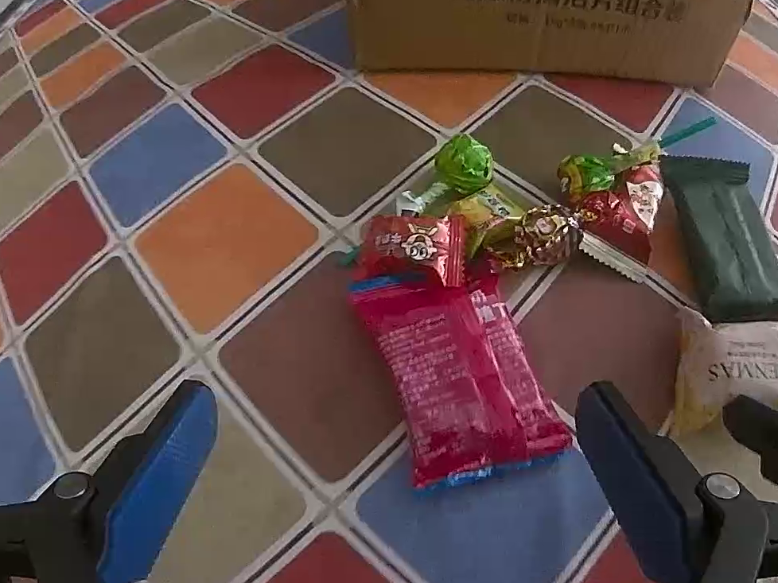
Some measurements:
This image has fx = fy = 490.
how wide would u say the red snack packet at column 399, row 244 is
Approximately 2.1 centimetres

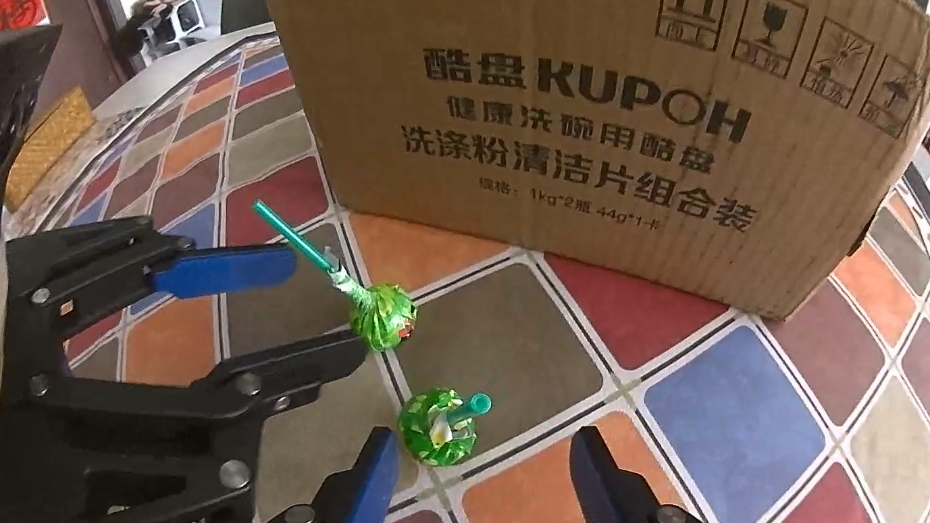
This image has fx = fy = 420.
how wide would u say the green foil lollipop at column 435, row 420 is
Approximately 2.4 centimetres

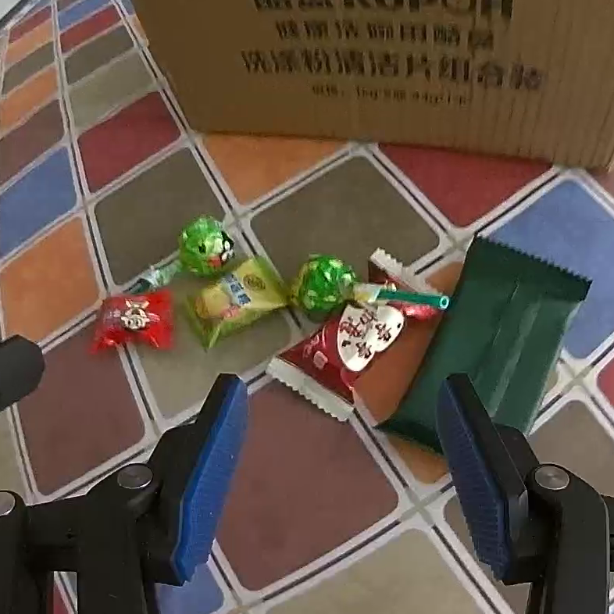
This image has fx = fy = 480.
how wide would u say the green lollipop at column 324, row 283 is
Approximately 2.2 centimetres

